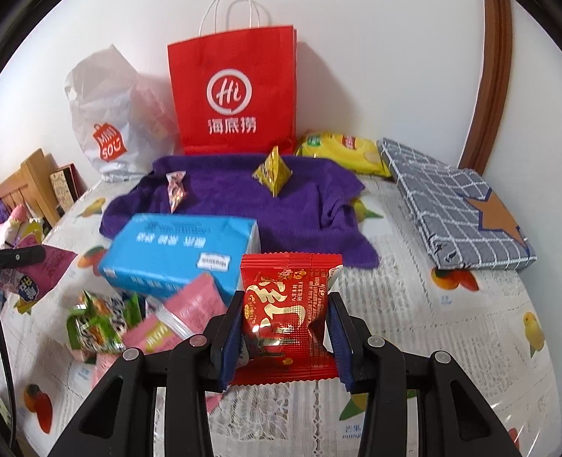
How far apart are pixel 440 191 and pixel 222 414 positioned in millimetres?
458

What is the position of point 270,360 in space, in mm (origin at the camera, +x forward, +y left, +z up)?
(88, 5, -57)

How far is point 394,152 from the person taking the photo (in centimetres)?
38.2

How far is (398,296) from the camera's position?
210 millimetres

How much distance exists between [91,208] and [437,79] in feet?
2.604

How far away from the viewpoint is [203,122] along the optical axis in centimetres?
38.3

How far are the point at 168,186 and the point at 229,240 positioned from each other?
0.261 m

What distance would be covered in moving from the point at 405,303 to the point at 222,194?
11.70 inches

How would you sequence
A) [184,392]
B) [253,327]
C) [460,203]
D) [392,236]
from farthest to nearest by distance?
1. [460,203]
2. [392,236]
3. [253,327]
4. [184,392]

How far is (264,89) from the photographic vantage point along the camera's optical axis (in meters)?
0.331

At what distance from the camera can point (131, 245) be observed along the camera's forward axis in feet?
0.624

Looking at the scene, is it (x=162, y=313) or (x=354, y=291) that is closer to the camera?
(x=162, y=313)

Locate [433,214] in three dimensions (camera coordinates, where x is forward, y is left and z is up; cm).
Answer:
(26.3, -20.6, 2.1)

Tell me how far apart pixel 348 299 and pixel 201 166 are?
0.351 meters

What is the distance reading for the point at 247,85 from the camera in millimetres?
331

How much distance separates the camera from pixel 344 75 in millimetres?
388

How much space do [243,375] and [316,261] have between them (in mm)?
66

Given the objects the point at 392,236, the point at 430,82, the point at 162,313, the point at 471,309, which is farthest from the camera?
the point at 430,82

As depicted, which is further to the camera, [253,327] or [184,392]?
[253,327]

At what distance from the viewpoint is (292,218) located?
30.0cm

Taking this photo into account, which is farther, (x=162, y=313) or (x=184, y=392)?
(x=162, y=313)

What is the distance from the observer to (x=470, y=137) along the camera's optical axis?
39.8cm

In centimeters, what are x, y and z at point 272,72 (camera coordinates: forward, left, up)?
(30.9, 1.6, 25.3)
